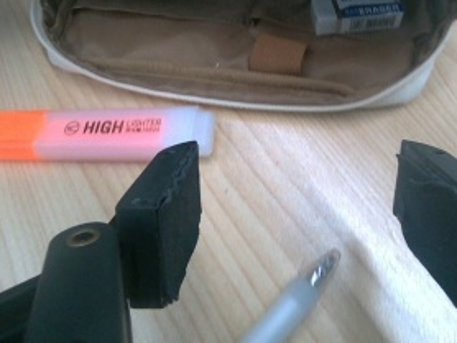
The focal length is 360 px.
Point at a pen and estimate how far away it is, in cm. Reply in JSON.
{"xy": [295, 302], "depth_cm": 12.3}
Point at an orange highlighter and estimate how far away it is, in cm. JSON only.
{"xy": [107, 133], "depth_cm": 15.8}
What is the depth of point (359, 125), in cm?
16.5
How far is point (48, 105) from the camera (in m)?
0.188
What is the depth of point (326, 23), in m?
0.174
